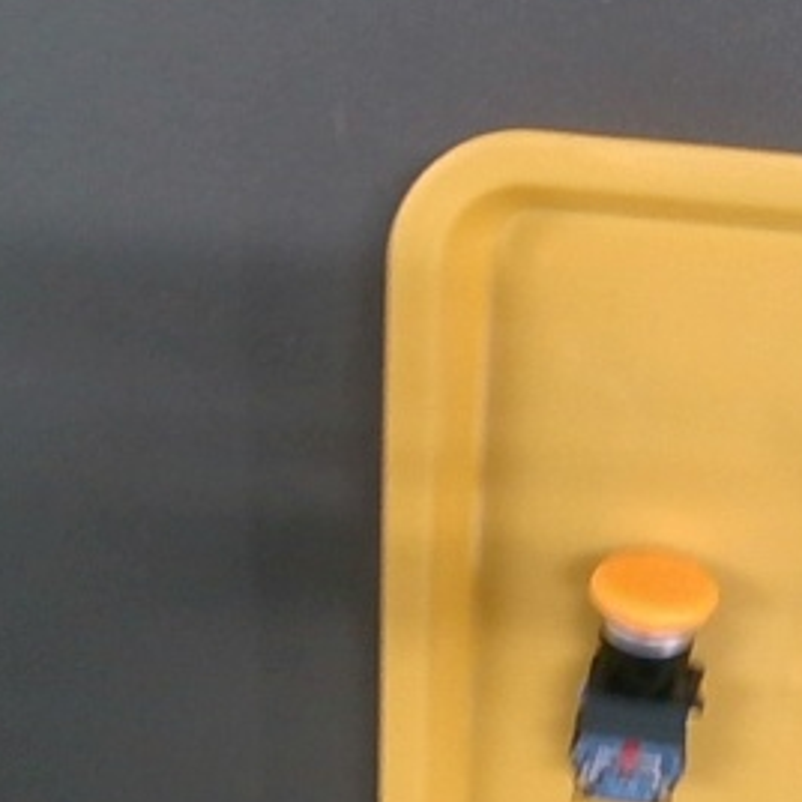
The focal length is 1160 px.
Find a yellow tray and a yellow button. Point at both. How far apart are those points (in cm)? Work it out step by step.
Yellow tray: pixel (716, 354), depth ≈ 34.9 cm
Yellow button: pixel (656, 594), depth ≈ 35.6 cm
Gap in the image plane ≈ 7.5 cm
Depth gap = 35.6 − 34.9 = 0.7 cm
Total distance = √(gap in the image plane² + depth gap²) = √(7.5² + 0.7²) = 7.5 cm
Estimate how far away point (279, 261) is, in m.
0.35
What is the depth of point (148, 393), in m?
0.38
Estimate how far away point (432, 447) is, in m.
0.34
